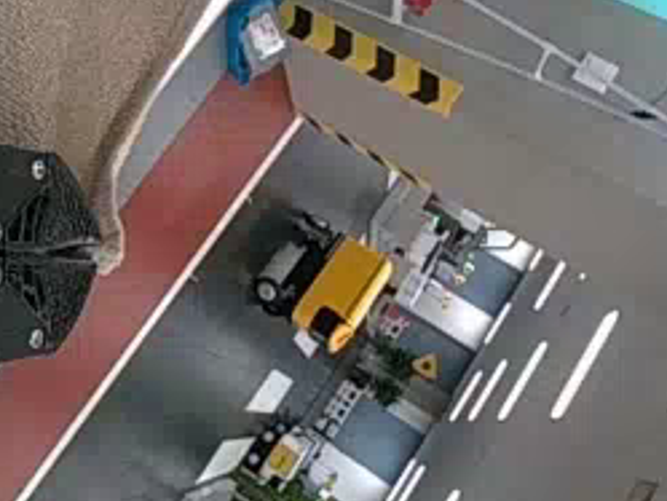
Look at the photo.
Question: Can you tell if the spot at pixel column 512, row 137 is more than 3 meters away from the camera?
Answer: no

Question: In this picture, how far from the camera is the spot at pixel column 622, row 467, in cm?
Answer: 397.2 centimeters, roughly.

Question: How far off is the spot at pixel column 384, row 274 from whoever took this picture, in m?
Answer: Roughly 4.078 meters.

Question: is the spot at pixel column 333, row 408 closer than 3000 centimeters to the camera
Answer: yes

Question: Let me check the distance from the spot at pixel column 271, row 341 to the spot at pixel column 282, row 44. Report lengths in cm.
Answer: Around 396.1 centimeters.

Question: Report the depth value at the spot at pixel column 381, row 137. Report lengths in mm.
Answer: Looks like 2680 millimeters.

